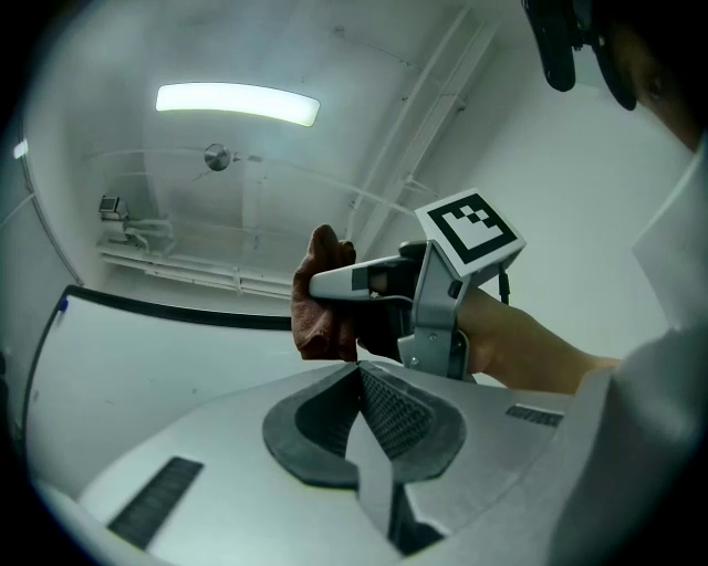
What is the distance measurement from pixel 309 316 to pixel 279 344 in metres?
1.835

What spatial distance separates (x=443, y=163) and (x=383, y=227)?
1.128 meters

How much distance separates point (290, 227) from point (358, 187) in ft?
3.490

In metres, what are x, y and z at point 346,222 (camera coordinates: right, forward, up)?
(-0.121, 2.270, 0.832)

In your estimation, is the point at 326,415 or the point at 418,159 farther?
the point at 418,159

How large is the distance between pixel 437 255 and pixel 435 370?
0.090 m

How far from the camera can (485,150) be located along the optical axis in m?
1.015

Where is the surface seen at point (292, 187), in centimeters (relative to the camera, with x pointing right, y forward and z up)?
(-75.1, 178.2, 113.4)

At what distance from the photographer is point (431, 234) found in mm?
118

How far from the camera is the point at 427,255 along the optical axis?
0.118 metres

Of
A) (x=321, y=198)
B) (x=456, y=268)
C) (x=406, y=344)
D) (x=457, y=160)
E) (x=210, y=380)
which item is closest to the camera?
(x=456, y=268)

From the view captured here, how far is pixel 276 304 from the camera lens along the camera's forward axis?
195.2 cm

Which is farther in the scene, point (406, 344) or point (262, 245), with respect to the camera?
point (262, 245)

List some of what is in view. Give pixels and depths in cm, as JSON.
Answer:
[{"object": "cloth", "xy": [320, 310], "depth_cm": 16.5}]

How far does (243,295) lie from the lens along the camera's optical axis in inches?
71.84

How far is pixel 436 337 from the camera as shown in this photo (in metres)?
0.118

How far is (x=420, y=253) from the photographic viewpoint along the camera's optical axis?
128 mm

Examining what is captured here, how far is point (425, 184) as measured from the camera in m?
1.712
